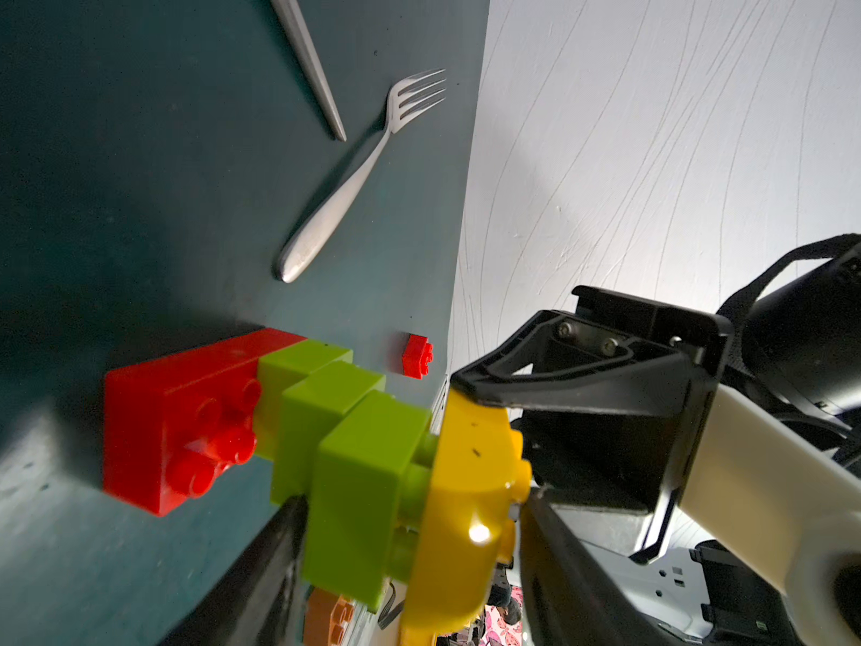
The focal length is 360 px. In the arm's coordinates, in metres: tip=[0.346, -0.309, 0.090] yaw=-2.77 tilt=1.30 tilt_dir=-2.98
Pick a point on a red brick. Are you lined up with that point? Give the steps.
Red brick: pixel (176, 425)
Where the gripper would land if it went straight down: (247, 464)
Gap right in the picture ≈ -0.006 m
Gap up in the picture ≈ 0.023 m
Picture right, in the arm's axes = (cos(yaw), sin(yaw)) = (cos(-2.77), sin(-2.77)) = (-0.932, -0.363)
Picture up, in the arm's axes = (-sin(yaw), cos(yaw)) = (0.363, -0.932)
Move = gap right * picture right + gap up * picture up = -0.006 * (-0.932, -0.363) + 0.023 * (0.363, -0.932) = (0.014, -0.019) m
New position = tip + move = (0.346, -0.309) + (0.014, -0.019) = (0.360, -0.328) m
Length of the move = sqrt(0.014^2 + (-0.019)^2) = 0.024 m
Lined up (within 0.02 m)? 0.024 >= 0.02, so no
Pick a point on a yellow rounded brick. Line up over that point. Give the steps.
Yellow rounded brick: pixel (472, 492)
Where the gripper would land if it went straight down: (247, 464)
Gap right in the picture ≈ -0.003 m
Gap up in the picture ≈ 0.025 m, ignoring height (the point only appears below the landing spot because of the viewpoint)
Picture right, in the arm's axes = (cos(yaw), sin(yaw)) = (cos(-2.77), sin(-2.77)) = (-0.932, -0.363)
Picture up, in the arm's axes = (-sin(yaw), cos(yaw)) = (0.363, -0.932)
Move = gap right * picture right + gap up * picture up = -0.003 * (-0.932, -0.363) + 0.025 * (0.363, -0.932) = (0.012, -0.022) m
New position = tip + move = (0.346, -0.309) + (0.012, -0.022) = (0.358, -0.331) m
Length of the move = sqrt(0.012^2 + (-0.022)^2) = 0.025 m
Lined up before moving (within 0.02 m)? 0.025 >= 0.02, so no
